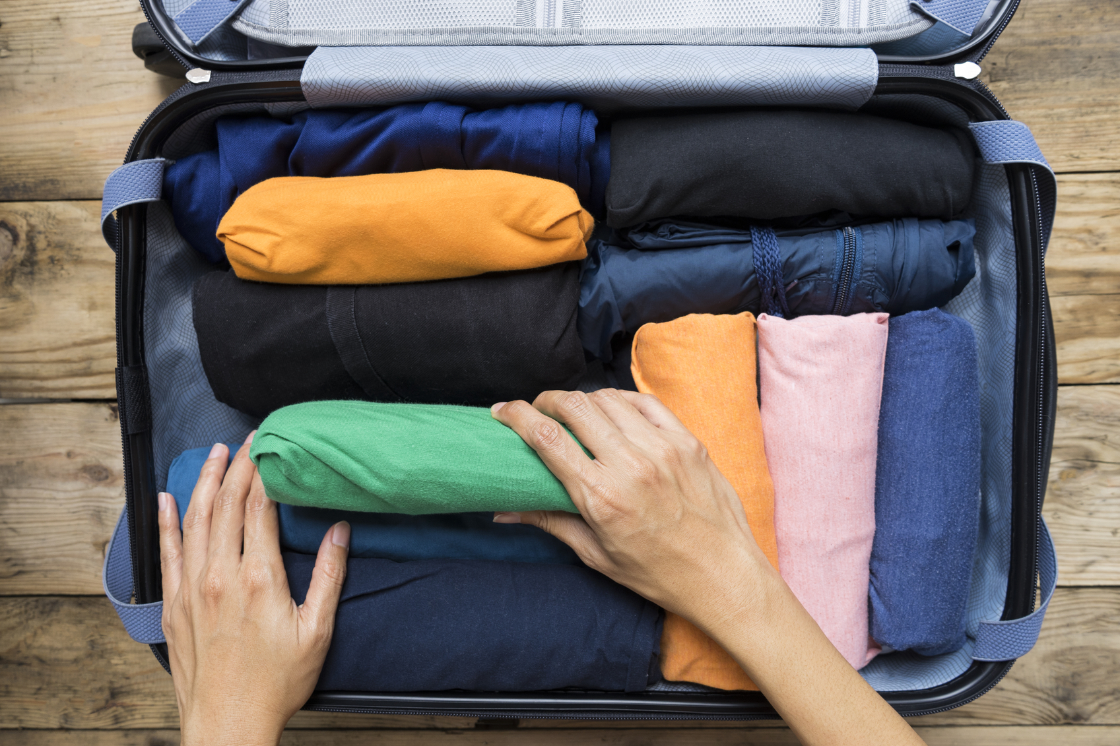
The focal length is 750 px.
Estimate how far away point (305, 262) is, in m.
0.424
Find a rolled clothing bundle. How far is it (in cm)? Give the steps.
Pixel: (385, 152)
Edge pixels: (164, 175), (607, 134)
Size in the image = sqrt((607 - 164)^2 + (175 - 134)^2) = 445 px
Physical size ≈ 26.5 cm
Depth = focal length * physical size / size in the image = 750 * 26.5 / 445 = 44.7 cm
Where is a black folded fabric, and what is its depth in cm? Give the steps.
Pixel: (391, 340)
Edge pixels: (199, 343), (576, 333)
Size in the image = sqrt((576 - 199)^2 + (343 - 333)^2) = 377 px
Physical size ≈ 22.2 cm
Depth = focal length * physical size / size in the image = 750 * 22.2 / 377 = 44.2 cm
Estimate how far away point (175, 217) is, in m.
0.470
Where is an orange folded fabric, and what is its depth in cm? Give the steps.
Pixel: (402, 226)
Edge pixels: (218, 233), (591, 219)
Size in the image = sqrt((591 - 218)^2 + (233 - 219)^2) = 373 px
Physical size ≈ 20.9 cm
Depth = focal length * physical size / size in the image = 750 * 20.9 / 373 = 42.0 cm
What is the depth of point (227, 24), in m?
0.459
